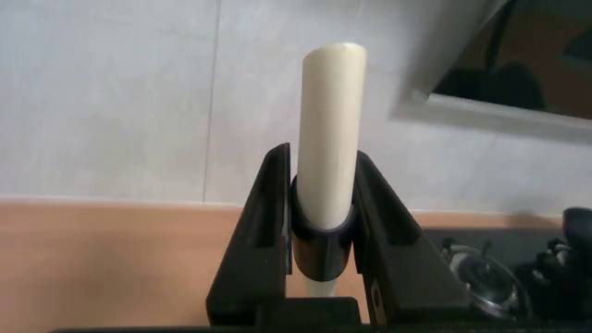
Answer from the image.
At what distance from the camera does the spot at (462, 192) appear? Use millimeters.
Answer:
Estimated at 1005 mm.
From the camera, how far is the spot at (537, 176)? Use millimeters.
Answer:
Looks like 1053 mm.
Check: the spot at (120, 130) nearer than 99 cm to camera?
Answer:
Yep.
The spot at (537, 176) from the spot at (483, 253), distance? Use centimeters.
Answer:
Estimated: 44.6 cm.
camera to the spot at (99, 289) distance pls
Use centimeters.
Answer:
The depth is 50.8 cm.
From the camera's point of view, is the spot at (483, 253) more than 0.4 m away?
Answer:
Yep.
